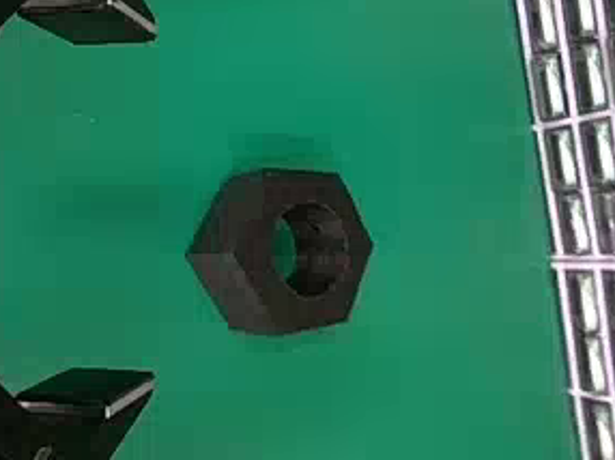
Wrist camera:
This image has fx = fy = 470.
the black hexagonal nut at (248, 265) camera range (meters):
0.222
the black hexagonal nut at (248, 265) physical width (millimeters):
102
